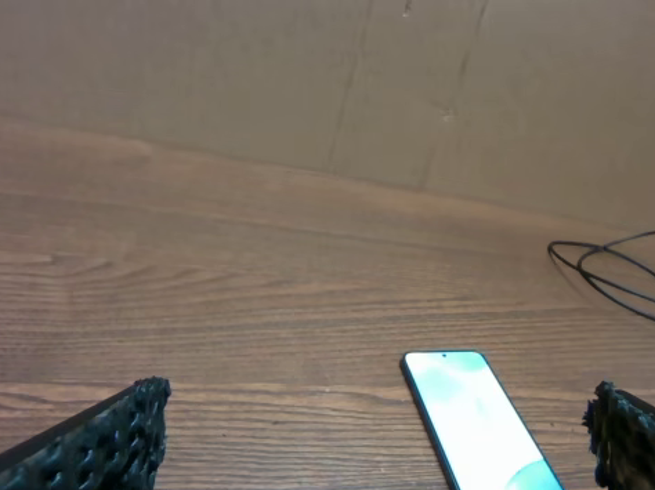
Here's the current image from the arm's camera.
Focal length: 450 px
You're looking through the wrist camera. How would you move to aim straight at the phone (cm)?
Answer:
7.1 to the right, 18.0 down
8 cm forward along the gripper axis — would that still leave it short of the phone? (yes/no)
Answer:
Yes
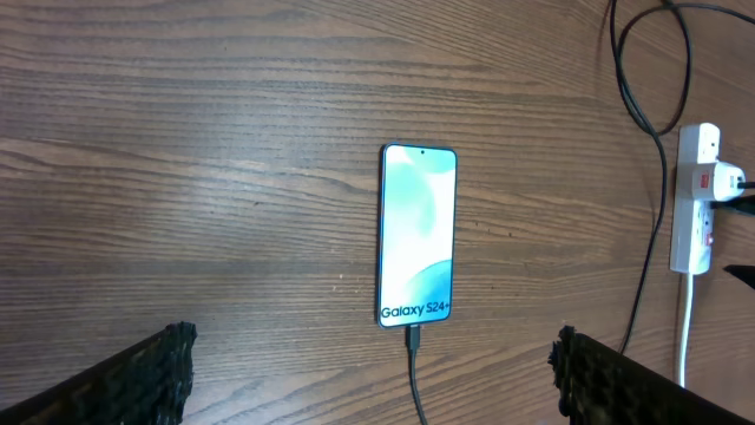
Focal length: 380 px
50 cm forward along the gripper axis — would that still leave it short of the phone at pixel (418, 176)? (yes/no)
Answer:
No
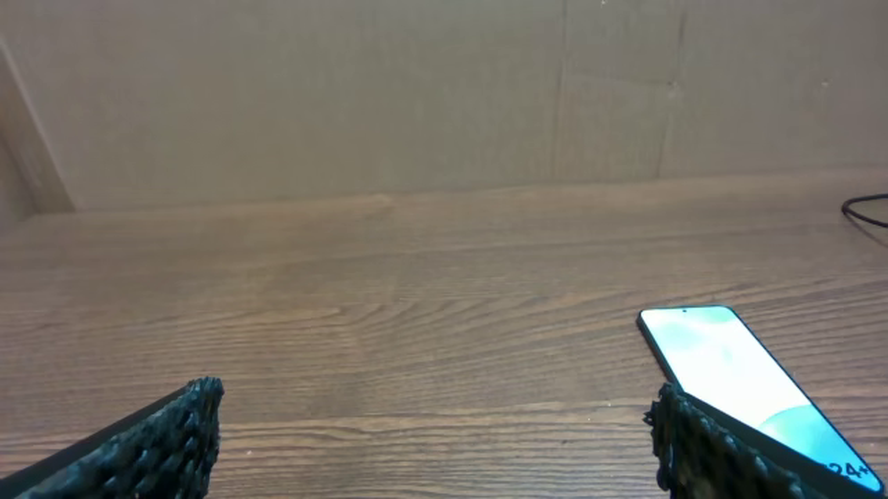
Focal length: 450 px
8 cm forward along the gripper axis — would that still leave it short of the phone? (yes/no)
Answer:
Yes
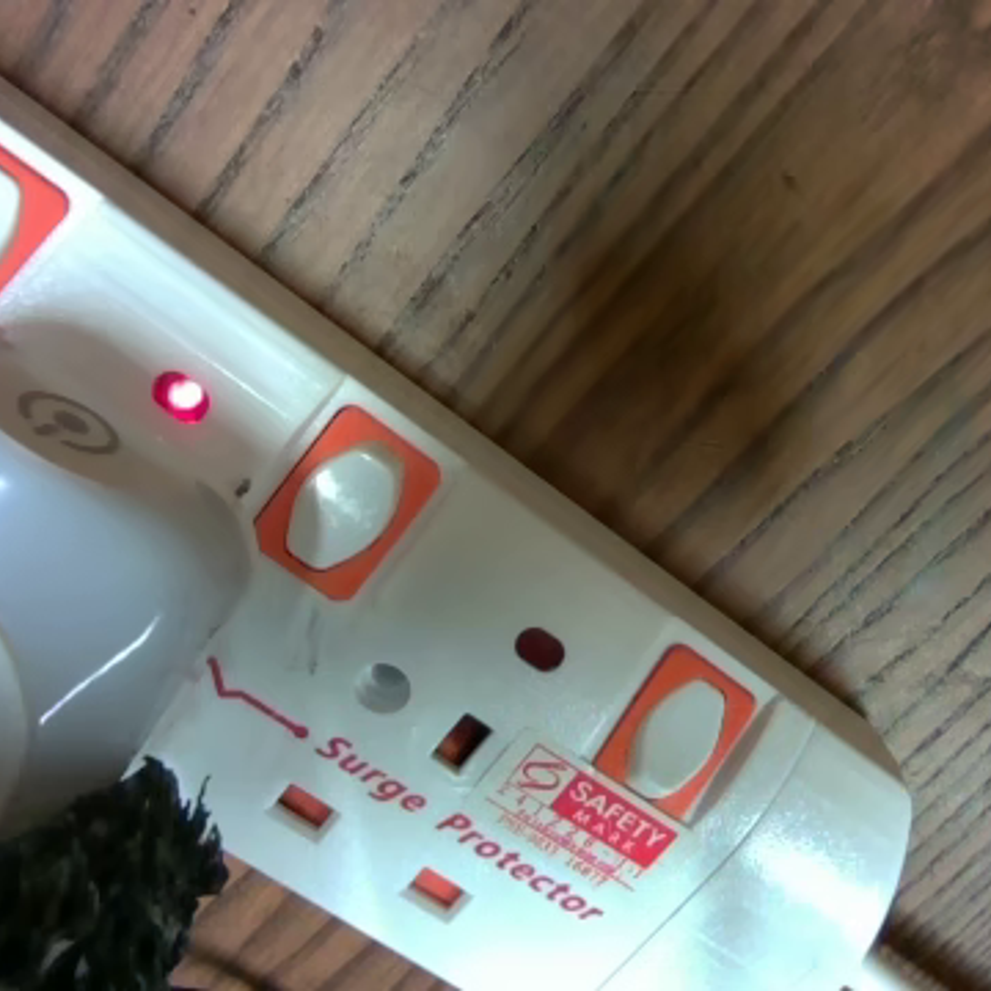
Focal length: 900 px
2 cm forward along the gripper axis — would that still leave it short of the small red light at pixel (180, 395)? (yes/no)
Answer:
Yes
